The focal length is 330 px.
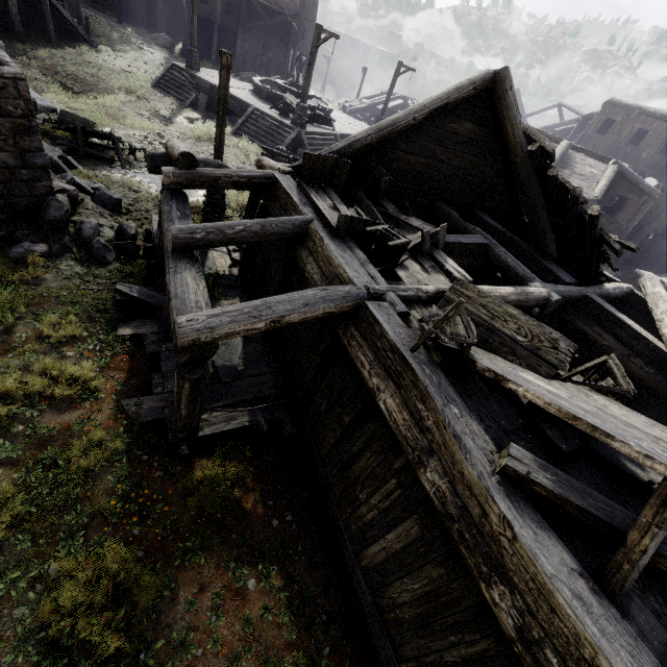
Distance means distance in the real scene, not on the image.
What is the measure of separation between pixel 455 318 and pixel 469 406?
3.69 feet

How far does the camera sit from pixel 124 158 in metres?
13.2

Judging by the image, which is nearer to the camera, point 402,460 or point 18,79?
point 402,460

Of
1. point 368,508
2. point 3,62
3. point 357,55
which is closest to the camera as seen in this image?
point 368,508

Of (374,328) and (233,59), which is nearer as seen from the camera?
(374,328)

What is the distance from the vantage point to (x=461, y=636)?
3.39 metres

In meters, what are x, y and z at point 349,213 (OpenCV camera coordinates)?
(0.32, -2.40, 6.64)

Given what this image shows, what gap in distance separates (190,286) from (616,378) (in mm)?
5878

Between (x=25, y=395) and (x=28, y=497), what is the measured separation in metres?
1.65

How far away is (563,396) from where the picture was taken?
136 inches

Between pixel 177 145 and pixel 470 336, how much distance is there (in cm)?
711

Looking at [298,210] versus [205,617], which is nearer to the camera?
[205,617]

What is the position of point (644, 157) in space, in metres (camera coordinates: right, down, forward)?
(20.04, -11.31, 21.48)

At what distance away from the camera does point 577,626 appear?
8.11 ft

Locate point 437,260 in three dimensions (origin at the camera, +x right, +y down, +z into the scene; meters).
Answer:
(2.08, -1.47, 6.69)

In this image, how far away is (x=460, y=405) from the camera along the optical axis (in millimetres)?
3723

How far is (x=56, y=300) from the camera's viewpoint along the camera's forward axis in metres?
6.96

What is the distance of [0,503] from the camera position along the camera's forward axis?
4215mm

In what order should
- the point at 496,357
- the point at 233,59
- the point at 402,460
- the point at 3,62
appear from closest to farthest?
the point at 402,460, the point at 496,357, the point at 3,62, the point at 233,59

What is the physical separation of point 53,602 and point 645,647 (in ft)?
18.6

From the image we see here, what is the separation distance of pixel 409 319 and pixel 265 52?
4255cm

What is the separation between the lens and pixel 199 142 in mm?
17469

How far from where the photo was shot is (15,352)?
5711 millimetres
